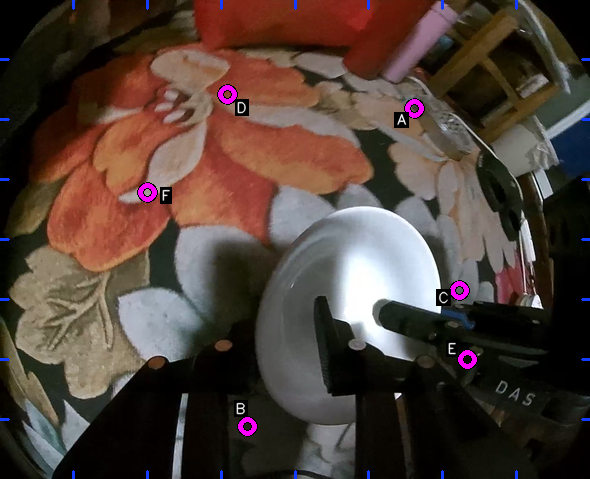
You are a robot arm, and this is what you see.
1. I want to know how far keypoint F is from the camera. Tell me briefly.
Roughly 14.0 centimeters.
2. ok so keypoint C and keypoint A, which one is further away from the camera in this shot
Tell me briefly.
It would be keypoint A.
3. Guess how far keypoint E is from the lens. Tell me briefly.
It's 6.5 centimeters away.
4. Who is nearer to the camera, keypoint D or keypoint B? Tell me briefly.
Keypoint B is the nearer one.
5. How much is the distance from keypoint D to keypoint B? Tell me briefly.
I get 29.1 centimeters.
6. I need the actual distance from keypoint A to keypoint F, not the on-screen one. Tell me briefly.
43.1 centimeters
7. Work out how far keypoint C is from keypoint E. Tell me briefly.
Estimated: 21.2 centimeters.
